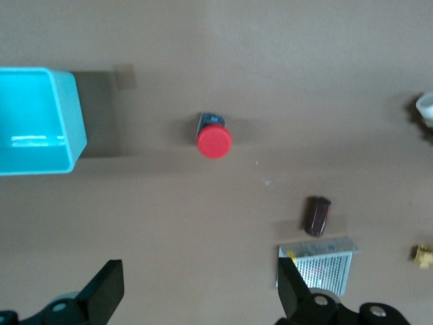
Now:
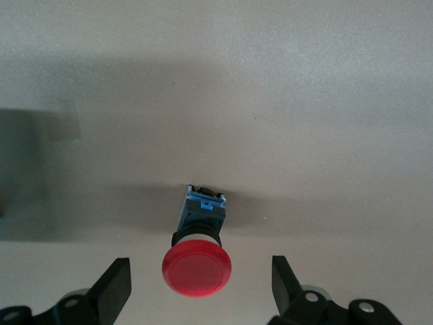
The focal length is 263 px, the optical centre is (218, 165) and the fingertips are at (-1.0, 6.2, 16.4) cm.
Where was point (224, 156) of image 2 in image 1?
[222, 93]
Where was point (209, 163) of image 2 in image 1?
[213, 98]
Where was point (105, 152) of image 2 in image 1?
[152, 95]
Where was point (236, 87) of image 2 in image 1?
[225, 50]
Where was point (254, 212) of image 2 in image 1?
[241, 128]
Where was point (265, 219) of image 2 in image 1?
[248, 132]
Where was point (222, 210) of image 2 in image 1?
[222, 122]
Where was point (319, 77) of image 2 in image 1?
[271, 42]
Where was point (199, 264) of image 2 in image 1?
[216, 136]
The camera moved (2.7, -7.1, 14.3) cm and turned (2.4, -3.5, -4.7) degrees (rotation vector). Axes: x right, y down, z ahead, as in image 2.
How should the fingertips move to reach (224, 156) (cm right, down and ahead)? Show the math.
Match in image 1: (222, 93)
Lens distortion: small
Without the rotation = (222, 93) rotated by (-2.4, 3.5, 4.7) degrees = (243, 106)
Disparity in y = 106 - 156 = -50 px
Pixels from centre = 106 - 165 = -59 px
Depth = (focal length · move down - pixels from centre · move ahead) / disparity = (263 · (-7.1) - (-59) · 14.3) / (-50) = (-1867.3 - (-843.7)) / (-50) = -1023.6 / (-50) = 20.5 cm
Right of the camera = (x - centre x) · depth / focal length = (224 - 218) · 20.5 / 263 = 0.5 cm
Down from the camera = (y - centre y) · depth / focal length = (156 - 165) · 20.5 / 263 = -0.7 cm
From the fingertips = (right, down, depth) - fingertips = (0.5, -0.7, 20.5) - (-1.0, 6.2, 16.4) = (1.5, -6.9, 4.1) cm
Between the fingers? no
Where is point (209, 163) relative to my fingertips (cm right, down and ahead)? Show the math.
Match in image 1: (213, 98)
Lens distortion: small
Without the rotation = (213, 98) rotated by (-2.4, 3.5, 4.7) degrees = (234, 110)
Disparity in y = 110 - 163 = -53 px
Pixels from centre = 110 - 165 = -55 px
Depth = (focal length · move down - pixels from centre · move ahead) / disparity = (263 · (-7.1) - (-55) · 14.3) / (-53) = (-1867.3 - (-786.5)) / (-53) = -1080.8 / (-53) = 20.4 cm
Right of the camera = (x - centre x) · depth / focal length = (209 - 218) · 20.4 / 263 = -0.7 cm
Down from the camera = (y - centre y) · depth / focal length = (163 - 165) · 20.4 / 263 = -0.2 cm
From the fingertips = (right, down, depth) - fingertips = (-0.7, -0.2, 20.4) - (-1.0, 6.2, 16.4) = (0.3, -6.4, 4.0) cm
Between the fingers? no
